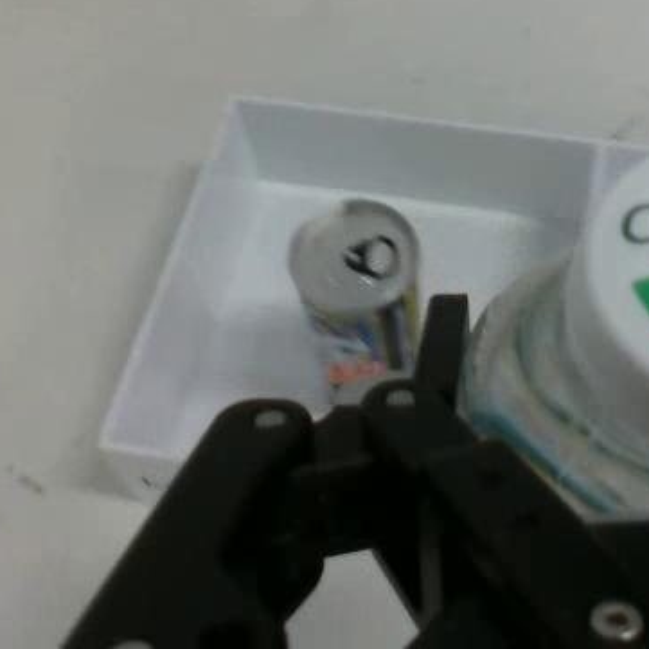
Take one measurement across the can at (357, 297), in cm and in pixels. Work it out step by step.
Actual span ≈ 4.6 cm
Endpoints: (308, 314), (415, 279)
Span in the image = √((415 - 308)² + (314 - 279)²) = 113 px
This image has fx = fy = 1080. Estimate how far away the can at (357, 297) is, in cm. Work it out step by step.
Distance = focal length · actual span / span in the image = 1080 · 4.6 / 113 = 44.0 cm
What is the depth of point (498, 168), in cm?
55.1
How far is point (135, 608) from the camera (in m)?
0.104
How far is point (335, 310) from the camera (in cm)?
43.0
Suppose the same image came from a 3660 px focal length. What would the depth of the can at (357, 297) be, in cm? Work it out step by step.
Distance = focal length · actual span / span in the image = 3660 · 4.6 / 113 = 149.0 cm
